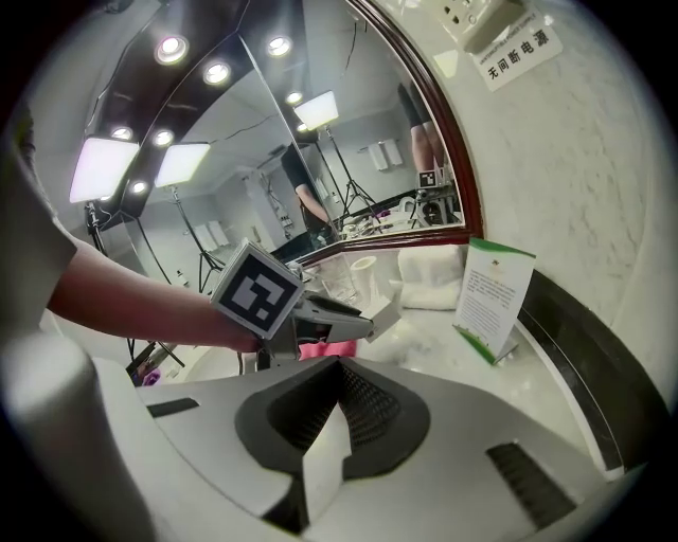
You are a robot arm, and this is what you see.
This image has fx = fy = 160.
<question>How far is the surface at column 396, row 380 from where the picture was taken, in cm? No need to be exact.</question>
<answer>roughly 7 cm</answer>
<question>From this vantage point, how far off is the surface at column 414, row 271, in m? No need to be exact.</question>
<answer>roughly 0.30 m</answer>
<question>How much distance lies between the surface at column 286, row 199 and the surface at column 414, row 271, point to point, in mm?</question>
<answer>roughly 2611 mm</answer>
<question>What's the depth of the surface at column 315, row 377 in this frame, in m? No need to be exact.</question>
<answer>roughly 0.08 m</answer>
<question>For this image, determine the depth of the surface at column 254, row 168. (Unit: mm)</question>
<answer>roughly 1859 mm</answer>
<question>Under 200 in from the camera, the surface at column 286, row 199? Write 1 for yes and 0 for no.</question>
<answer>1</answer>
